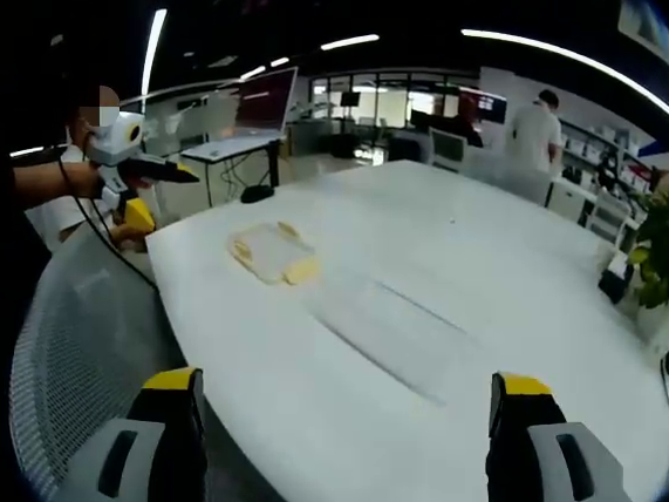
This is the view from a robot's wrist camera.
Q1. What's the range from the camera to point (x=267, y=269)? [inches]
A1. Roughly 14.9 in

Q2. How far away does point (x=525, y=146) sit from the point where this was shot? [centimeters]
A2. Roughly 169.3 cm

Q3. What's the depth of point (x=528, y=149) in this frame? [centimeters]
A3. Roughly 166.9 cm

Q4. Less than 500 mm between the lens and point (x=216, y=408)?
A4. Yes

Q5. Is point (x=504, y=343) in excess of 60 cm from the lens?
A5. No

